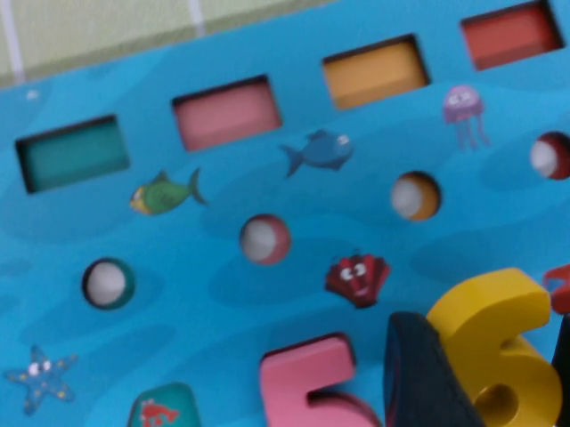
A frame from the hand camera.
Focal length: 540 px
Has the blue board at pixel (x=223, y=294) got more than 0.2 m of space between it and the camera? No.
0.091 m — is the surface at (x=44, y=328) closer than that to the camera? No.
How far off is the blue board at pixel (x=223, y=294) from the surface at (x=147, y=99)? 0.051 m.
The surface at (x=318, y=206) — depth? 0.130 m.
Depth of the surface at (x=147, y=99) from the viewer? 0.131 m.
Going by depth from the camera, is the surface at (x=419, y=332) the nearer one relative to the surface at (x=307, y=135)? Yes.
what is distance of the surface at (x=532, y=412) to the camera 0.108 m.
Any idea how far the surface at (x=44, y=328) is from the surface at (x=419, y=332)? 0.083 m.
